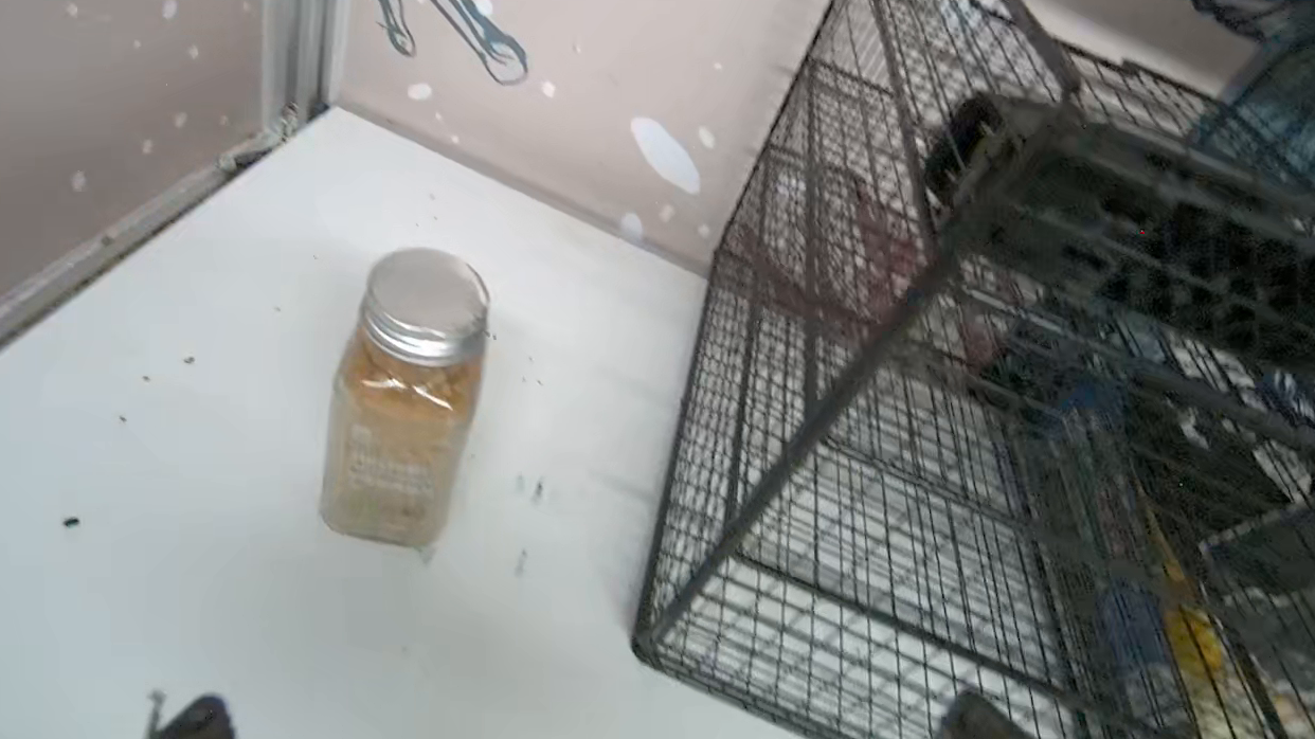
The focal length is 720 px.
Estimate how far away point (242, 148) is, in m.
0.522
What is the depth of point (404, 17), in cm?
51.5
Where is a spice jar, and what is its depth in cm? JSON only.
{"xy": [407, 401], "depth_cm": 24.8}
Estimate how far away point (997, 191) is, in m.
0.154
